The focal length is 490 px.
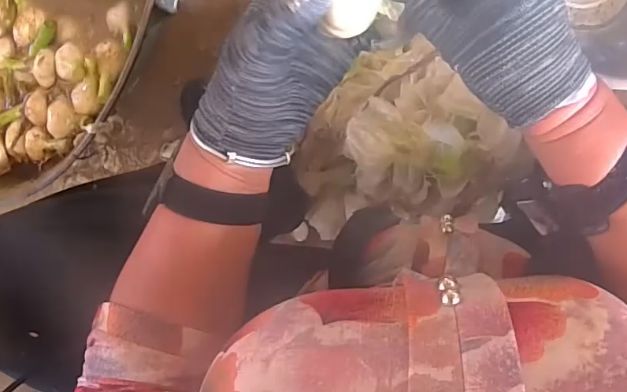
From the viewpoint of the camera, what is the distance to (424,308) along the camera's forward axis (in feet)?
0.75

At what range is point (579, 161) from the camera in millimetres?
240

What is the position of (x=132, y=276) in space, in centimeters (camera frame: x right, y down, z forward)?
(-11.8, 5.5, 30.1)

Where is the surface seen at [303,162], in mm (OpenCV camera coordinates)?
(-14, -45, 657)

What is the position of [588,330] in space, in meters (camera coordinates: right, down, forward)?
(0.131, 0.066, 0.198)

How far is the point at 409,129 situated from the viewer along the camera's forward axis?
50.2 cm

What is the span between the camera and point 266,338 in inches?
9.34

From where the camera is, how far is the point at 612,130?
9.15 inches

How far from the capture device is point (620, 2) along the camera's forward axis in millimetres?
537

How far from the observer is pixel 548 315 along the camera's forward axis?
208 mm

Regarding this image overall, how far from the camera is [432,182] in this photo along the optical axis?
51.1 centimetres

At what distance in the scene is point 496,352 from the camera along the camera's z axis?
0.645ft
